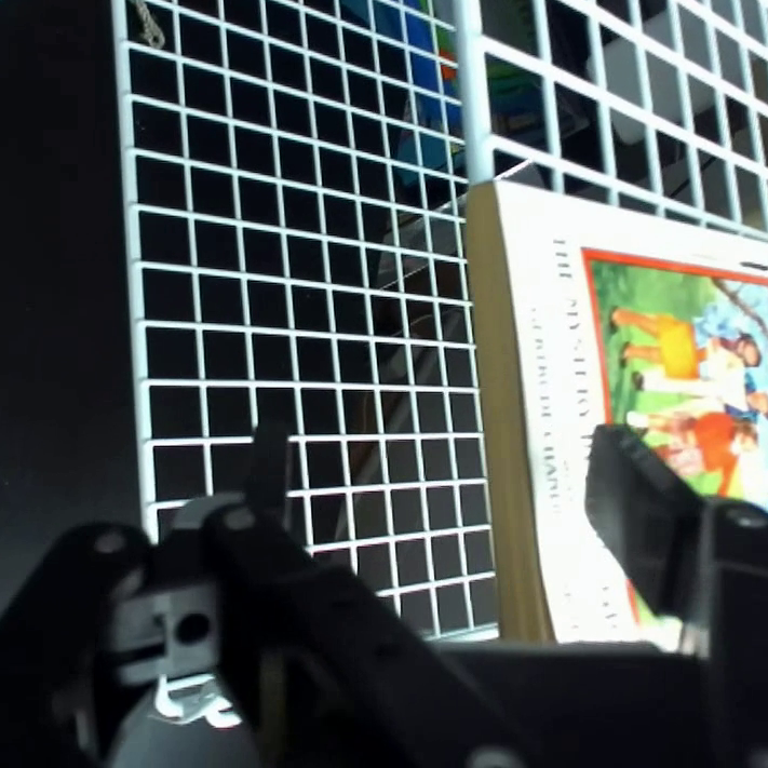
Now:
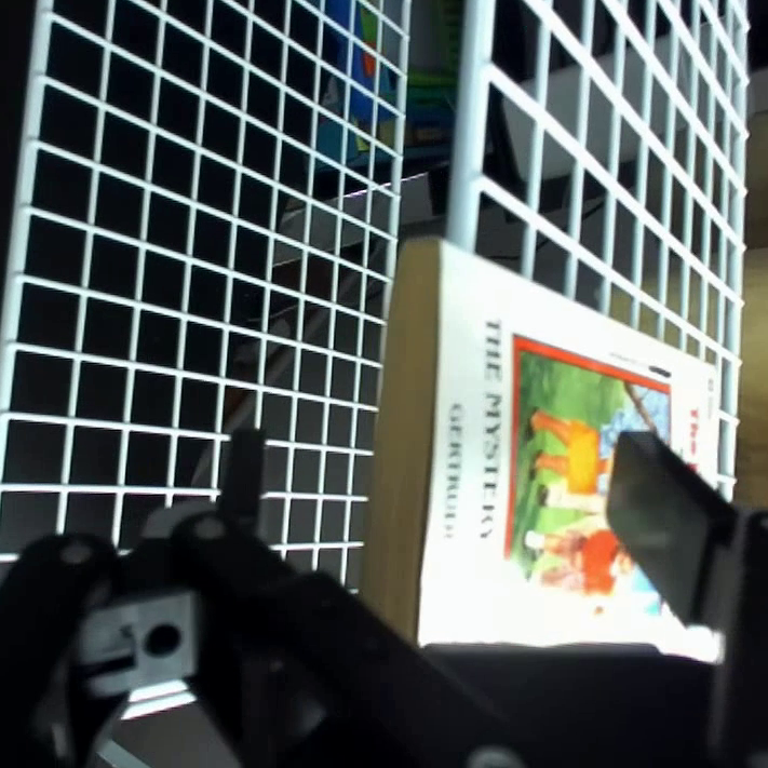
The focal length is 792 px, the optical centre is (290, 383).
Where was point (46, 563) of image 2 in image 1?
on the gripper
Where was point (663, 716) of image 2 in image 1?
on the gripper
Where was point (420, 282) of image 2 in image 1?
moved
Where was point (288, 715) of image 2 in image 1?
on the gripper
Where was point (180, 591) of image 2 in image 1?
on the gripper
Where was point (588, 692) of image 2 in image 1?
on the gripper
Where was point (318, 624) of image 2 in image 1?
on the gripper
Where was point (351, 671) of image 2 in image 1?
on the gripper
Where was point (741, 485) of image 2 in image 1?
out of view
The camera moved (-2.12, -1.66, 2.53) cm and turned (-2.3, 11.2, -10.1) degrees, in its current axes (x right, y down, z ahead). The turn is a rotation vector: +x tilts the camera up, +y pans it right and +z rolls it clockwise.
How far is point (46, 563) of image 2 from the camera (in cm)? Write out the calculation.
Same point in image 1: it moves with the camera, so can't triangulate
Depth ≈ 10.9 cm
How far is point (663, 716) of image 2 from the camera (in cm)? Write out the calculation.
Same point in image 1: it moves with the camera, so can't triangulate
Depth ≈ 8.5 cm
